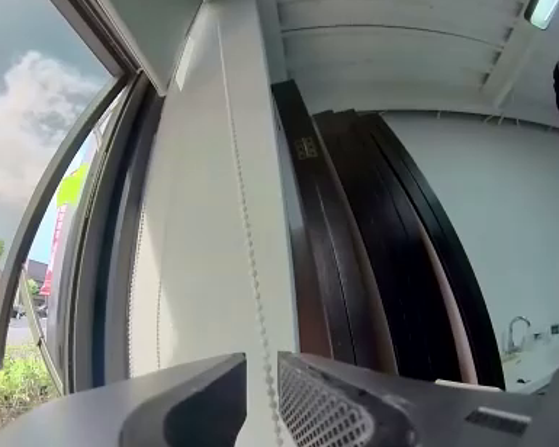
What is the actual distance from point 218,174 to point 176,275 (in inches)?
6.52

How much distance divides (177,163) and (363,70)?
1665 millimetres

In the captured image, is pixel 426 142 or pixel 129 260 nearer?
pixel 129 260

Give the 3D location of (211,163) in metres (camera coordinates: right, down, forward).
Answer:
(-0.110, -0.101, 0.346)

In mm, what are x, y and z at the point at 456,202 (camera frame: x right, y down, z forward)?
(1266, -179, 1373)

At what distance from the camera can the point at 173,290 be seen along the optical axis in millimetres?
270

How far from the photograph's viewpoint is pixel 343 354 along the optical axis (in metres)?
0.27

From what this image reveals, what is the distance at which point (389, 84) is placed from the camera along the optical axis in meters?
1.51

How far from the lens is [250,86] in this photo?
16.34 inches

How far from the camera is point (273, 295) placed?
25.0 centimetres

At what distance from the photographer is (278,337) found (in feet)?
0.75

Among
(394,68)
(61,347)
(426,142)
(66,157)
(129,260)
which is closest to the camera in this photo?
(61,347)

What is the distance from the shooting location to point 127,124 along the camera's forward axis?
352mm

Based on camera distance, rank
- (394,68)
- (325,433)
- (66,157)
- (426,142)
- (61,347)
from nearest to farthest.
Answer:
(325,433) < (61,347) < (66,157) < (394,68) < (426,142)

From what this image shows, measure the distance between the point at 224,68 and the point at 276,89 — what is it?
0.13 metres

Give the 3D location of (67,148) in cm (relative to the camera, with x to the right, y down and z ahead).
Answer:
(-44.2, -17.6, 33.9)

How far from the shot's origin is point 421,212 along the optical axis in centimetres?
44.7

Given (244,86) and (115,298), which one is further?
(244,86)

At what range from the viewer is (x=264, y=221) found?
0.29 metres

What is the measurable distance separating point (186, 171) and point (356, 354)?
15.26 inches

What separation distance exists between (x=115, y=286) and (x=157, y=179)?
0.652 feet

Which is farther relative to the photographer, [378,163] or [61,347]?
[378,163]
